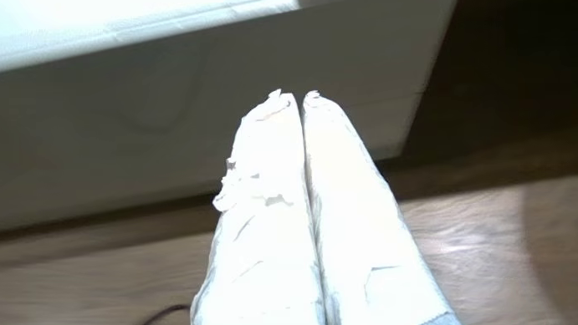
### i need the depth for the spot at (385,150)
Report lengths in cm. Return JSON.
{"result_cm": 94}

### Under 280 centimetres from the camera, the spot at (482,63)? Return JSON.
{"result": true}

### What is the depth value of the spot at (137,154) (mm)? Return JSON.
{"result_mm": 786}

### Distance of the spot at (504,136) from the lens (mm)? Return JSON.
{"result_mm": 1084}

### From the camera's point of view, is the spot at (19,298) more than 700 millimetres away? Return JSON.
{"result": true}

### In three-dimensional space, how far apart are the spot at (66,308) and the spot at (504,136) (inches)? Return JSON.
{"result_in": 36}

